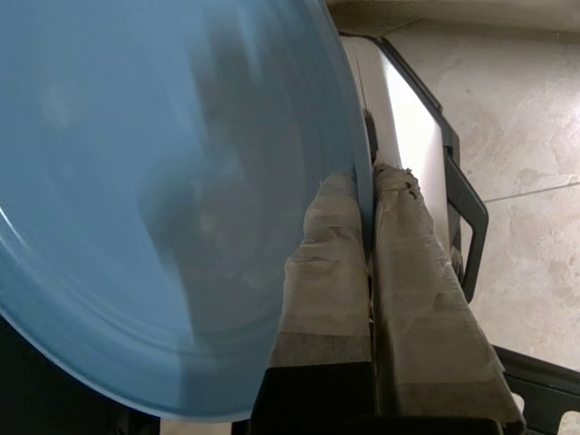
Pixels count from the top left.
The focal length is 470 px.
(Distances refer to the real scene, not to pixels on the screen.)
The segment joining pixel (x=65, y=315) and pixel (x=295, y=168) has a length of 129 mm.
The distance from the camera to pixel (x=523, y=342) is 821 mm.
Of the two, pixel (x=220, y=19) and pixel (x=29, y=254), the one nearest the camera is pixel (x=220, y=19).
